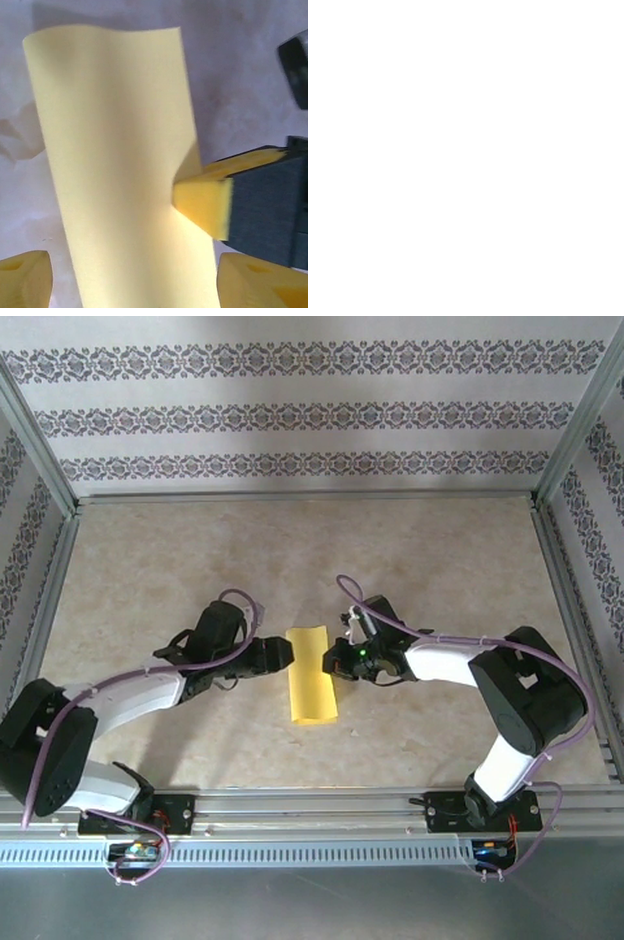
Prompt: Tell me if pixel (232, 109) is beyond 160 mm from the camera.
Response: Yes

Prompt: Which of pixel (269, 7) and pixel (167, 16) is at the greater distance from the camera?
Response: Pixel (269, 7)

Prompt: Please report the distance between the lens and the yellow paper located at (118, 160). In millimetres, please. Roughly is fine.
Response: 164 mm

